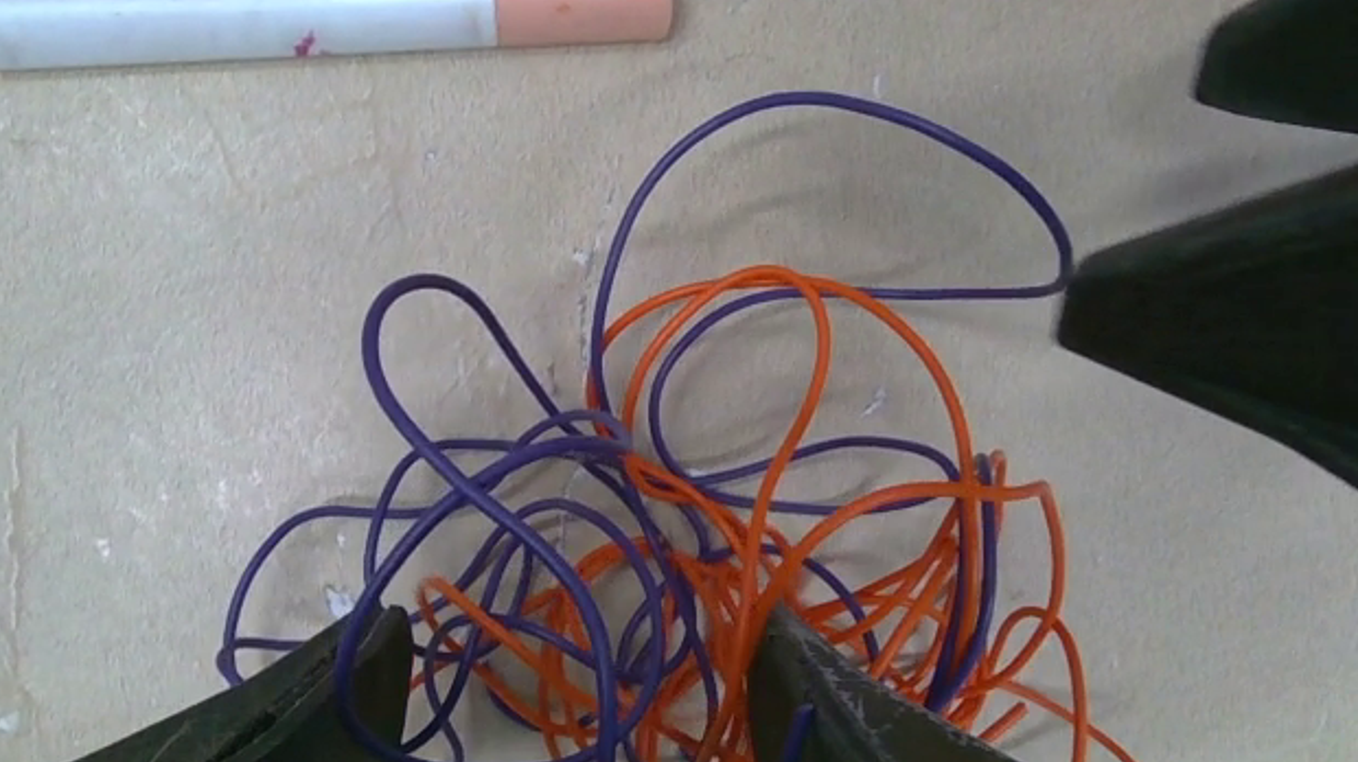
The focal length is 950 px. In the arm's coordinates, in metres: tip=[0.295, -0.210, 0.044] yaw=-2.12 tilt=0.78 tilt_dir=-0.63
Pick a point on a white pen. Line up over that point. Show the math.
White pen: at (31, 25)
Where the gripper would land: (571, 615)
Gap right in the image ≈ -0.089 m
Gap up in the image ≈ 0.096 m
Image right, in the arm's axes = (cos(yaw), sin(yaw)) = (cos(-2.12), sin(-2.12)) = (-0.522, -0.853)
Image up, in the arm's axes = (-sin(yaw), cos(yaw)) = (0.853, -0.522)
Move = gap right × image right + gap up × image up = -0.089 × (-0.522, -0.853) + 0.096 × (0.853, -0.522) = (0.128, 0.026) m
New position = tip + move = (0.295, -0.210) + (0.128, 0.026) = (0.423, -0.184) m
Distance to move = √(0.128² + 0.026²) = 0.131 m
Already lined up (within 0.02 m)? 0.131 ≥ 0.02, so no
